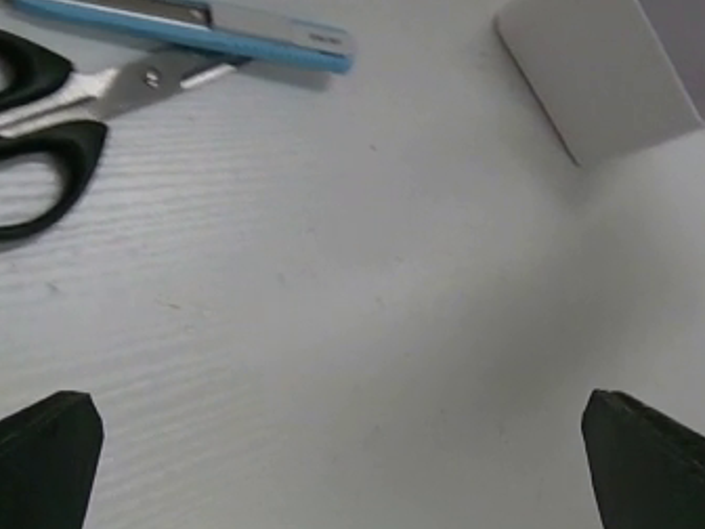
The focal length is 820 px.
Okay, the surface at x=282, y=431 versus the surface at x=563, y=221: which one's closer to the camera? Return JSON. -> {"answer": "surface at x=282, y=431"}
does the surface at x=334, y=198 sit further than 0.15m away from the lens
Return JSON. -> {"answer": true}
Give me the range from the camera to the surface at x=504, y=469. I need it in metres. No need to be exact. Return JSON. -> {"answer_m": 0.35}
